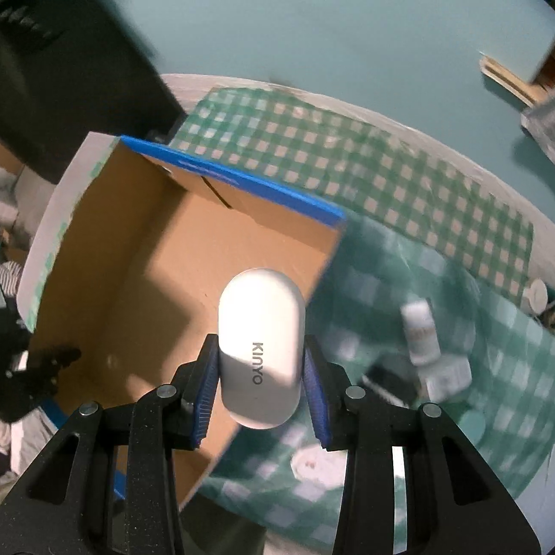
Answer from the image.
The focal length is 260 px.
(1) To get to the white block at (448, 376), which way along the depth axis does the box at (134, 255) move, closer to the camera or farther from it?
Solution: closer
(2) Could you check if the box at (134, 255) is to the left or right of the dark round tin at (391, 379) in this image?
Solution: left
(3) If the robot picked up the white pill-shaped case marked KINYO, would it need to carry it left or right to reach the green checked cloth at (399, 183)?
Solution: right
(4) In the wrist camera image, does the white block at (448, 376) need to be moved right or left to be at the white pill-shaped case marked KINYO?
Solution: left
(5) Looking at the picture, would you say the white bottle is left or right of the white pill-shaped case marked KINYO?
Solution: right
(6) So the gripper opens to 7 cm. Is the white pill-shaped case marked KINYO narrow enough for it?
Solution: Yep
(7) Picture-wise, does getting the box at (134, 255) to the white block at (448, 376) require moving it down or up?
Solution: down
(8) In the image, should the box at (134, 255) move up or down to reach the dark round tin at (391, 379)?
Solution: down
